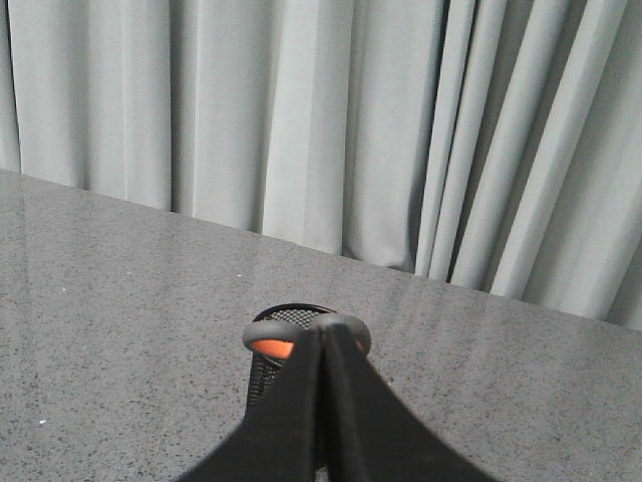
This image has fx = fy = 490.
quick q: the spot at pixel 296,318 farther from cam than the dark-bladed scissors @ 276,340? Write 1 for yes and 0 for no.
1
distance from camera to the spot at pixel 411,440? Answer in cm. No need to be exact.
Depth: 7 centimetres.
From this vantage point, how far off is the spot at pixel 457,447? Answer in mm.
Around 427 millimetres.
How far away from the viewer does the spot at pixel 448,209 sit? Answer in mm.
I'd say 700 millimetres.
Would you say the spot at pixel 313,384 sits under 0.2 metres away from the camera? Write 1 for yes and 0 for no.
1
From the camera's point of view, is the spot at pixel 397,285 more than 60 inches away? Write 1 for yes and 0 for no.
0
